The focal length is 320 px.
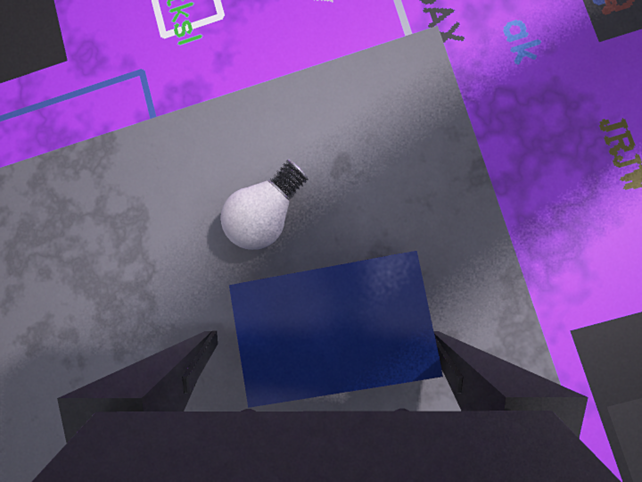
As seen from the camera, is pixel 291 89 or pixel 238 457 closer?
pixel 238 457

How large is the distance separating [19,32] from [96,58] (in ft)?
0.144

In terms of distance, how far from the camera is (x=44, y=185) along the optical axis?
0.148 m

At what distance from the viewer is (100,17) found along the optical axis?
152mm

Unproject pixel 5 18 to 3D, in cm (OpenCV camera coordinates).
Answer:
(-15.5, -11.0, 15.6)

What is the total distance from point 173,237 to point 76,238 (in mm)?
46

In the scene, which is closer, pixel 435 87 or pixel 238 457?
pixel 238 457

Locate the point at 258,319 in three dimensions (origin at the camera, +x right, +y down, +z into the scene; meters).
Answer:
(-0.022, 0.028, 0.112)

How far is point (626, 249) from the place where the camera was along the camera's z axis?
127mm

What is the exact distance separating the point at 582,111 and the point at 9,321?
0.268 metres

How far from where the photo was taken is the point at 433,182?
0.134 metres

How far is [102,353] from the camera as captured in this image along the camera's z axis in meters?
0.140

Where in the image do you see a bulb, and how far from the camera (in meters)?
(261, 209), 0.115 meters

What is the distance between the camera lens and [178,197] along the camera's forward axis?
0.142m

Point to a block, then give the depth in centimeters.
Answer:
[334,330], 10.9 centimeters

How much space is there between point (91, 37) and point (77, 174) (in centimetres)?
6.7

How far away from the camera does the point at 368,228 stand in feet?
0.443

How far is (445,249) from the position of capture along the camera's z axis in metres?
0.132
